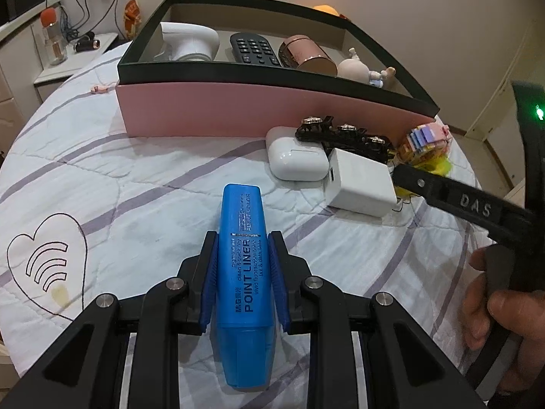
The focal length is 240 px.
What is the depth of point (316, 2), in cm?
88.7
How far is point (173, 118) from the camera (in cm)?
15.1
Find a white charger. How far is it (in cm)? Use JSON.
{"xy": [358, 183], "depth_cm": 13.9}
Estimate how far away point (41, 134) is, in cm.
14.4
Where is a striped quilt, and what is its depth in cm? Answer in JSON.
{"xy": [133, 194], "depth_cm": 13.1}
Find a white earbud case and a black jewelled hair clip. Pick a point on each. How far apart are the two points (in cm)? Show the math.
White earbud case: at (297, 160), depth ≈ 14.8 cm
Black jewelled hair clip: at (342, 137), depth ≈ 15.6 cm
Gap across the image ≈ 4.1 cm
Depth gap = 15.6 − 14.8 = 0.8 cm
Total distance = √(gap across the image² + depth gap²) = √(4.1² + 0.8²) = 4.2 cm
